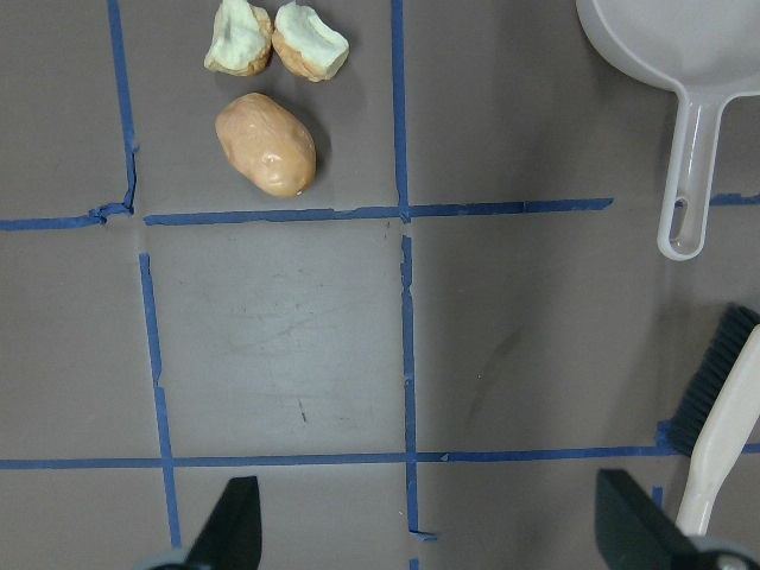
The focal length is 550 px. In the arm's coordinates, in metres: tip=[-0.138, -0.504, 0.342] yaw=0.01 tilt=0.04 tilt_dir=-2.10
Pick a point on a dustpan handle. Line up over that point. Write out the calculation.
Dustpan handle: pixel (697, 124)
Going straight down, the gripper lands at: (407, 293)
Offset right in the picture ~ 0.217 m
Offset up in the picture ~ 0.136 m
Picture right, in the arm's axes = (cos(yaw), sin(yaw)) = (cos(0.01), sin(0.01)) = (1.000, 0.010)
Picture up, in the arm's axes = (-sin(yaw), cos(yaw)) = (-0.010, 1.000)
Move = offset right * picture right + offset up * picture up = 0.217 * (1.000, 0.010) + 0.136 * (-0.010, 1.000) = (0.216, 0.138) m
Target = tip + move = (-0.138, -0.504) + (0.216, 0.138) = (0.078, -0.366) m
Distance to move = sqrt(0.216**2 + 0.138**2) = 0.256 m
Lined up to begin with (within 0.02 m)? 0.256 >= 0.02, so no
